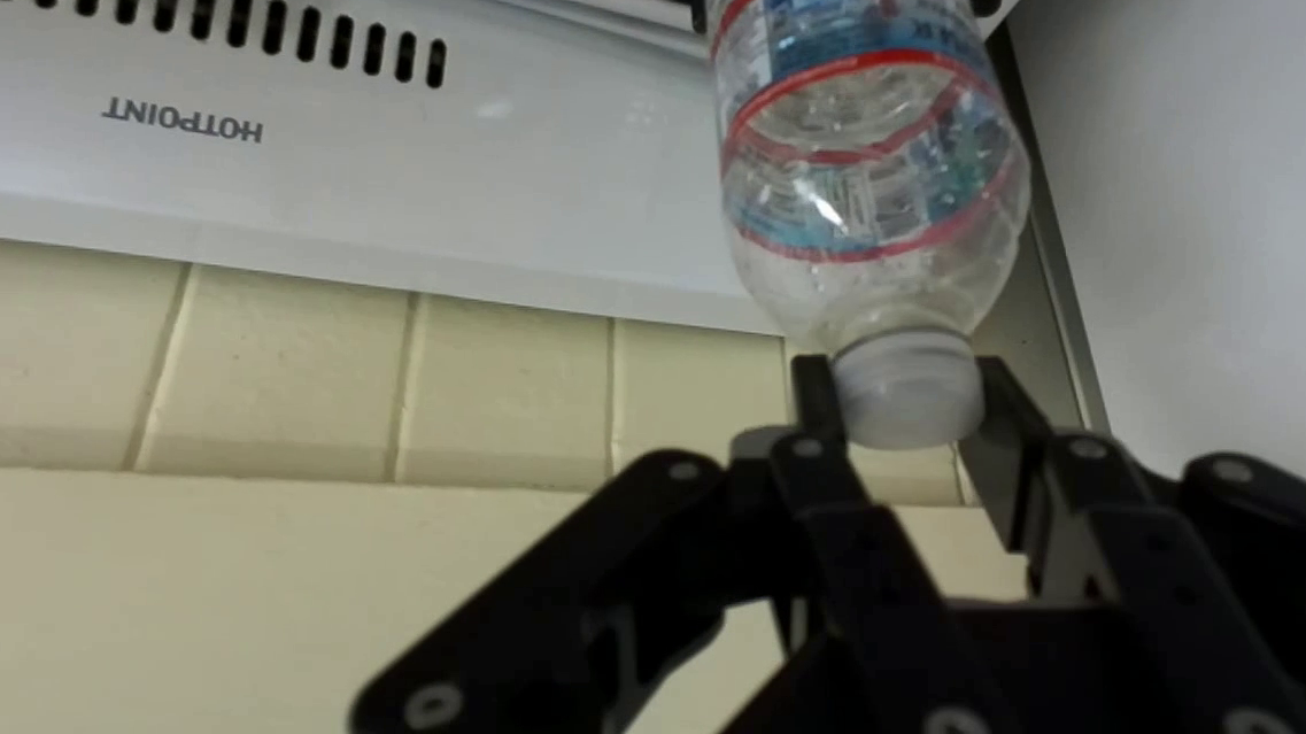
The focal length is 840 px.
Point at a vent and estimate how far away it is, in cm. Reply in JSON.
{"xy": [186, 8], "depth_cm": 28.9}
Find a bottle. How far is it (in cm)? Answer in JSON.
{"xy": [875, 169], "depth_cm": 16.5}
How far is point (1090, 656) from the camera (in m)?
0.088
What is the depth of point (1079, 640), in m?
0.090
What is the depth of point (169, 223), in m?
0.286
